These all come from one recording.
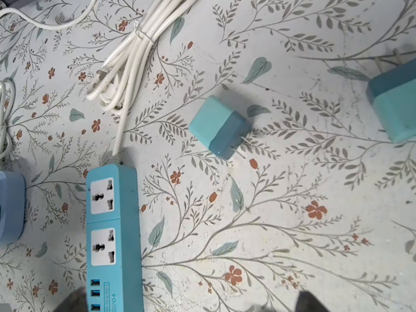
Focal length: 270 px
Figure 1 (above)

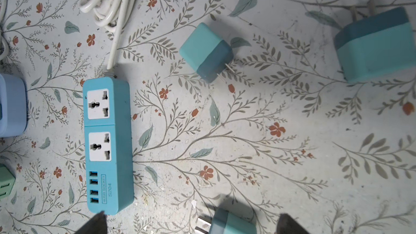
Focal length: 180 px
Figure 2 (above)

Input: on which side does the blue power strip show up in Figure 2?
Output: left
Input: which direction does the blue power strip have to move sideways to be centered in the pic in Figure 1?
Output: right
